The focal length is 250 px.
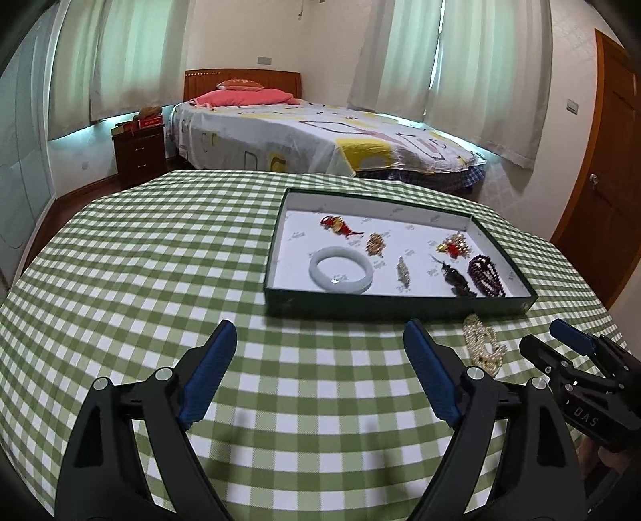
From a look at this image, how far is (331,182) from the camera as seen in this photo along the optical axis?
0.515 metres

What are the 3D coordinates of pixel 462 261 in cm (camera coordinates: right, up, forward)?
(20.8, -0.3, 32.0)

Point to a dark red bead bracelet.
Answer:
(486, 275)

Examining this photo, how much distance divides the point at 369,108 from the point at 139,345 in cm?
224.4

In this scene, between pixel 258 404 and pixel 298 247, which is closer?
pixel 258 404

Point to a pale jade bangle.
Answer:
(341,269)

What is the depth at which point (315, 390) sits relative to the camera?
16.2 centimetres

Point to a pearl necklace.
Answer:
[484, 344]

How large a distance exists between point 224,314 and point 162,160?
204.9 cm

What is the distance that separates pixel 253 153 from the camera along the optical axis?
2.637ft

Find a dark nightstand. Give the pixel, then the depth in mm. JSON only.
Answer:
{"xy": [138, 154], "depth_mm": 1433}

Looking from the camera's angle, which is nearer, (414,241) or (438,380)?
(438,380)

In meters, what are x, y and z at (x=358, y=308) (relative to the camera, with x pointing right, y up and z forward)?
(0.033, -0.043, 0.207)

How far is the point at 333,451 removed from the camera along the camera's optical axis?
0.413ft

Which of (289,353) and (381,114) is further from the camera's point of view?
(381,114)

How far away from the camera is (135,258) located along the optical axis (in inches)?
9.51

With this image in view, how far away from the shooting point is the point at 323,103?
2276 millimetres

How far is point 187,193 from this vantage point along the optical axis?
389 millimetres

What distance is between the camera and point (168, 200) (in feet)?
1.204

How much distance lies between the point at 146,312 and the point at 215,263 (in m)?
0.096

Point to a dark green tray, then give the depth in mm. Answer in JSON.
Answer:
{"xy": [393, 307], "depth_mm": 208}

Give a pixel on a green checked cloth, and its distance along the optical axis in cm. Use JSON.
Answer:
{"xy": [140, 281], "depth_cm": 21.6}

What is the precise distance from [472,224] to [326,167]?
0.368 meters
